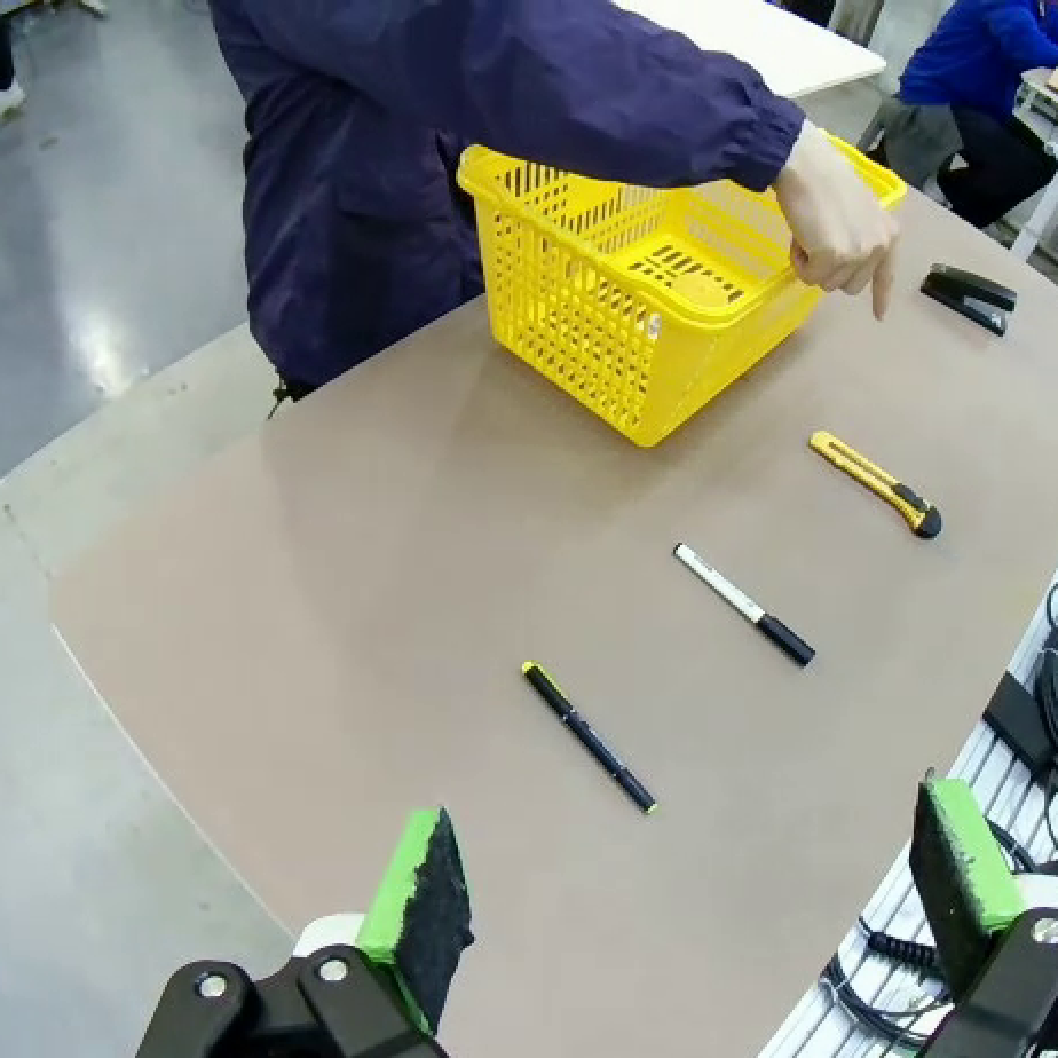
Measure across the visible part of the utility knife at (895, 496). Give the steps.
Real size: about 14.7 cm
Edges: (815, 431), (939, 532)
Size in pixels = sqrt((939 - 815)^2 + (532 - 431)^2) = 160 px
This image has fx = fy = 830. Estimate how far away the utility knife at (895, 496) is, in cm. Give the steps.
Distance from the camera = focal length * real size / size in pixels = 830 * 14.7 / 160 = 76.3 cm
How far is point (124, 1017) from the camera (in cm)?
104.6
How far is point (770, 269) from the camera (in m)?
0.827
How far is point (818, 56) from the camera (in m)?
1.397
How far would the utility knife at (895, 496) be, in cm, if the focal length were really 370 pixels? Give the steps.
Distance from the camera = focal length * real size / size in pixels = 370 * 14.7 / 160 = 34.0 cm
